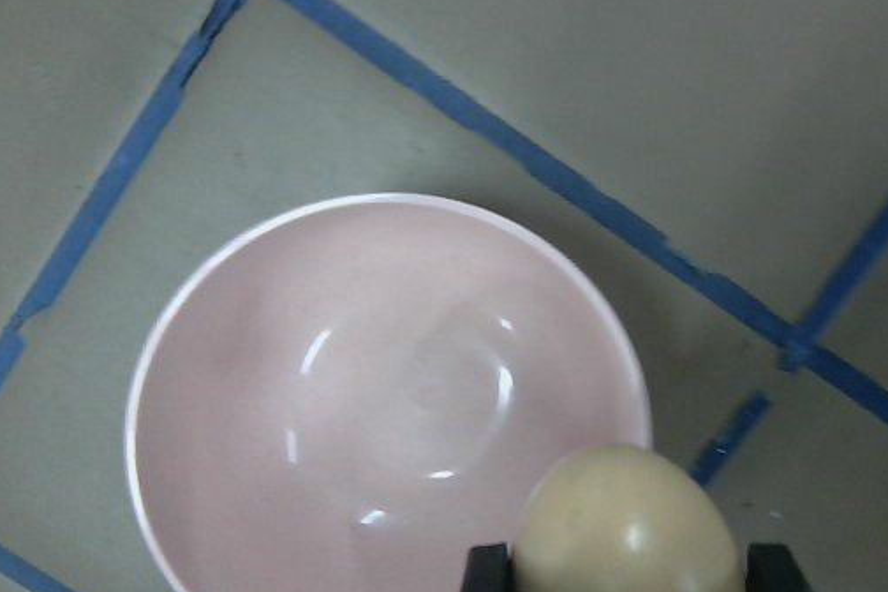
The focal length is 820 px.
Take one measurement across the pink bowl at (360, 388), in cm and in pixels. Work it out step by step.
Real span ~ 15.8 cm
Opposite edges: (175, 586), (547, 243)
Apparent span = sqrt((547 - 175)**2 + (586 - 243)**2) = 506 px
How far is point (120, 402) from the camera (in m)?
0.314
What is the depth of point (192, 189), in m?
0.305
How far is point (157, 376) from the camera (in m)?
0.254
